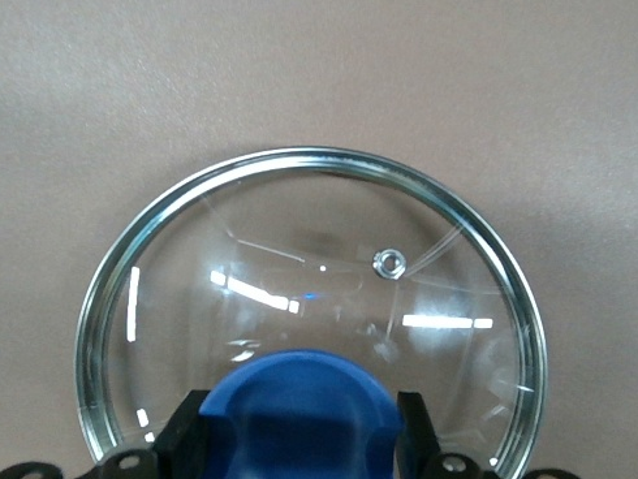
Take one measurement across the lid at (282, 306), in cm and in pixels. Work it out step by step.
Actual size ~ 16.5 cm
Edge pixels: (86, 296), (539, 321)
Size in pixels = sqrt((539 - 86)**2 + (321 - 296)**2) = 454 px
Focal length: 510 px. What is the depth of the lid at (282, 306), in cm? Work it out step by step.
Depth = focal length * actual size / size in pixels = 510 * 16.5 / 454 = 18.5 cm
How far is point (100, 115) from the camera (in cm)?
18.9
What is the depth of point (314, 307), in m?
0.192
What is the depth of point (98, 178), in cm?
19.3
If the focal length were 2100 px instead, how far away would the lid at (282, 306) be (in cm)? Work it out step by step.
Depth = focal length * actual size / size in pixels = 2100 * 16.5 / 454 = 76.3 cm
